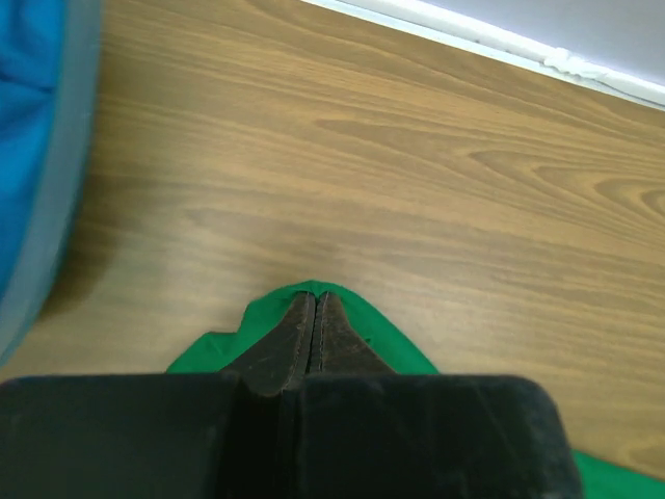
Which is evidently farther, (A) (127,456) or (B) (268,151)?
(B) (268,151)

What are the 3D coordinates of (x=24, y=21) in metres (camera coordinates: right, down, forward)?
(-0.125, -0.094, 0.162)

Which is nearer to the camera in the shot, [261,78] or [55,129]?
[55,129]

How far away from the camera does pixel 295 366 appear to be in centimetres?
8.1

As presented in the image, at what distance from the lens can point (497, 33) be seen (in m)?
0.258

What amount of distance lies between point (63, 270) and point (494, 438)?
245 mm

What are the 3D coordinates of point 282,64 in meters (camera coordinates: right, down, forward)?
(-0.031, -0.112, 0.239)

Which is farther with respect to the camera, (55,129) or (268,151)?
(268,151)

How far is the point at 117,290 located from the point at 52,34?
123mm

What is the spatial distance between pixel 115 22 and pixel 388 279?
0.699 feet

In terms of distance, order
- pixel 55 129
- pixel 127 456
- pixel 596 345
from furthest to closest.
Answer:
pixel 596 345 → pixel 55 129 → pixel 127 456

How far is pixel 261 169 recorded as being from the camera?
9.25 inches

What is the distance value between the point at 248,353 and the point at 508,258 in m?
0.211

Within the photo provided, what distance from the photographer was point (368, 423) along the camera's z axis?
0.032 metres

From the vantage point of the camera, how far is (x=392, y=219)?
0.805ft

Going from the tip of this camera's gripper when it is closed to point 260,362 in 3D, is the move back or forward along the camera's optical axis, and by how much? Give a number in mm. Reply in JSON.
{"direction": "back", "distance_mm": 66}

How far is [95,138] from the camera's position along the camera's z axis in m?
0.222

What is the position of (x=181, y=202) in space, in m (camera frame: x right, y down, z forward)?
(-0.087, -0.030, 0.228)

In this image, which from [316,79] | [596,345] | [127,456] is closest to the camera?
[127,456]

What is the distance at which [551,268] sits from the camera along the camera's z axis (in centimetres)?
26.0

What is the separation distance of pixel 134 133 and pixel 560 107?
26.5cm

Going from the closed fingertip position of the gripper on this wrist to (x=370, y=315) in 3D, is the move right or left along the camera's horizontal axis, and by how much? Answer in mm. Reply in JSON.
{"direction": "right", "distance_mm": 26}

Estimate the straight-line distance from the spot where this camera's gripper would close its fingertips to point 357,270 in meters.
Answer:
0.094

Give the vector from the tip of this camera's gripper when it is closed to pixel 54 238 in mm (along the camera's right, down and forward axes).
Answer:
(-101, -23, 4)

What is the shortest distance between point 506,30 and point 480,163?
0.089 meters

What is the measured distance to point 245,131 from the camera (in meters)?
0.234

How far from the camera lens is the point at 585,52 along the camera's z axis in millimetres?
263
